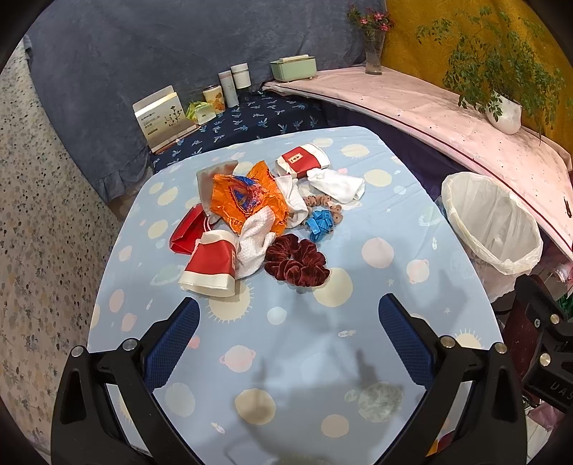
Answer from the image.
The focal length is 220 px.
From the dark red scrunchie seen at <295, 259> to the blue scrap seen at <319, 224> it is 6 centimeters.
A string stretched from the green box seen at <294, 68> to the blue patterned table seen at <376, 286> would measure 98 centimeters.
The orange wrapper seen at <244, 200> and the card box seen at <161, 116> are 80 centimeters apart.
